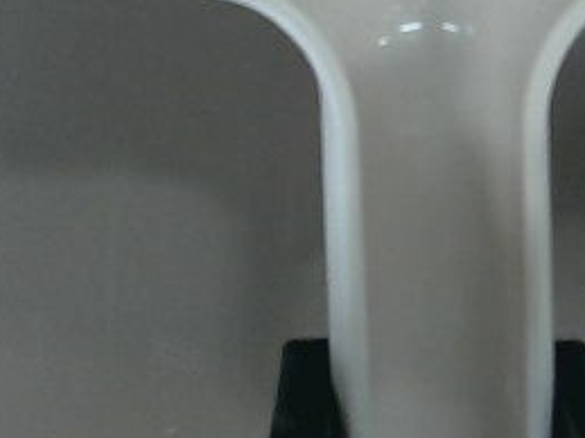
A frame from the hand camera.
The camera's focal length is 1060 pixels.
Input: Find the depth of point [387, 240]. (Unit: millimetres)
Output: 145 millimetres
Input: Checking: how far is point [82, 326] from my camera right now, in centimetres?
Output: 22.9 centimetres
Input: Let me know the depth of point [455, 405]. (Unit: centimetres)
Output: 14.5 centimetres
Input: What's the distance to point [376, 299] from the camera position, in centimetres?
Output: 14.4 centimetres
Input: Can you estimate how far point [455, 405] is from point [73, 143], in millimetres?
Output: 105 millimetres
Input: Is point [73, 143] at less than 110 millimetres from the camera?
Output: No
